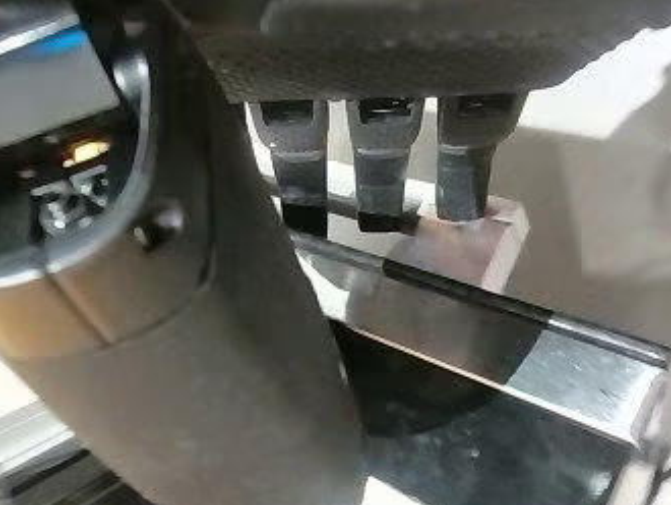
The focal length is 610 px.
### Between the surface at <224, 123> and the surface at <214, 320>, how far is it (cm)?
2.0 centimeters.

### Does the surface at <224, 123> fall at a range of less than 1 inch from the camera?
No.

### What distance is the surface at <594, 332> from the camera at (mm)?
126 millimeters.

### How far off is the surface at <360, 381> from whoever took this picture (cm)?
13.3 centimeters.

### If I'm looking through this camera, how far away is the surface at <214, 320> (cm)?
6.3 centimeters.

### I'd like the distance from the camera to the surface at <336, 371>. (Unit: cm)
9.3 centimeters.

